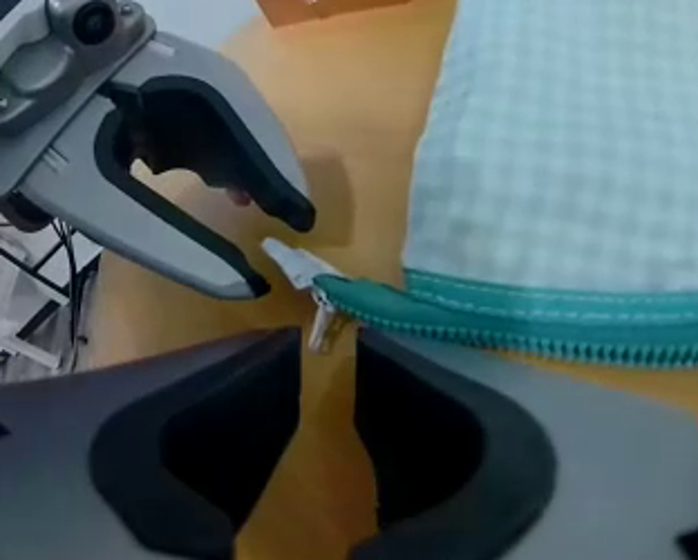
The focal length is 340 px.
- How far away from the viewer does the surface at (119, 312) sit? Give it in centimetres. No need to be exact. Tell me briefly.
- About 23 centimeters.
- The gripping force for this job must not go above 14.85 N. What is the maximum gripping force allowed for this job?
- The maximum gripping force allowed is 14.85 N.
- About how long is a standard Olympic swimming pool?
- 50 metres
- I'd like the distance from the camera to the pouch at (607, 108). Give it in centimetres. No need to be exact. Answer in a sentence.
- It's about 9 centimeters away.
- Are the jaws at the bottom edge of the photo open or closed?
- They are open, with a gap between them.
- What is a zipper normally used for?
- It is used to fasten and unfasten an opening, such as on a bag or a piece of clothing.
- Of the surface at (200, 238) and the surface at (611, 274), is the latter farther from the camera?
- No
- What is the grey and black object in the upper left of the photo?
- A robot gripper
